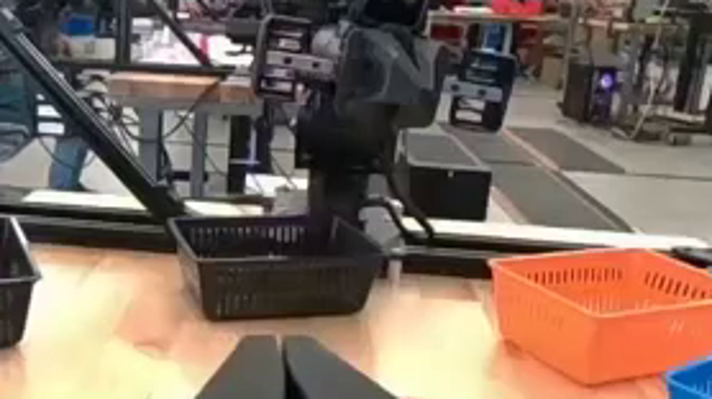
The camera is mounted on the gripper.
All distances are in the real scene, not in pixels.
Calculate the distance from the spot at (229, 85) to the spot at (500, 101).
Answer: 62.5 in
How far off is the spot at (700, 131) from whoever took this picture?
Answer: The camera is 236.0 in from the spot at (700, 131).
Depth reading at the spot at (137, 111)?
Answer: About 84.7 in.
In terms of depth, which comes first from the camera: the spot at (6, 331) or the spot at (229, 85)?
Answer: Looks like the spot at (6, 331).
